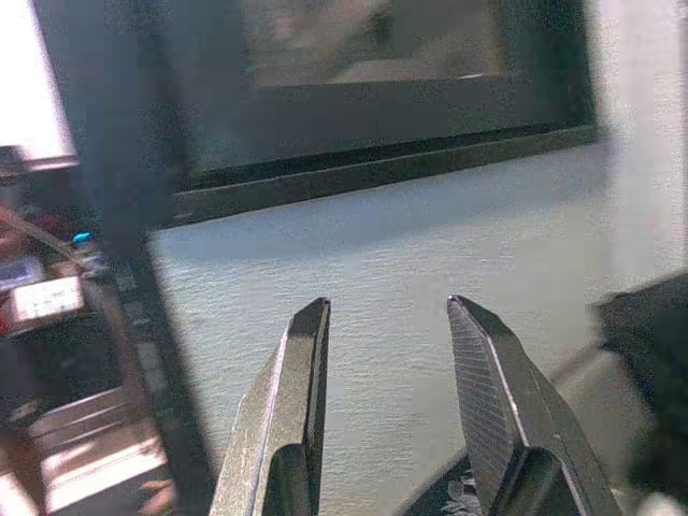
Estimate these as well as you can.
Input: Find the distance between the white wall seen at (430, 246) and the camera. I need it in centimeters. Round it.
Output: 45 cm
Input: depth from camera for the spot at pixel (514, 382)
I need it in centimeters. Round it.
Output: 8 cm
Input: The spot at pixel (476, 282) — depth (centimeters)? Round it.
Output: 48 cm
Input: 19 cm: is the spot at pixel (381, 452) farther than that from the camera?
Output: yes
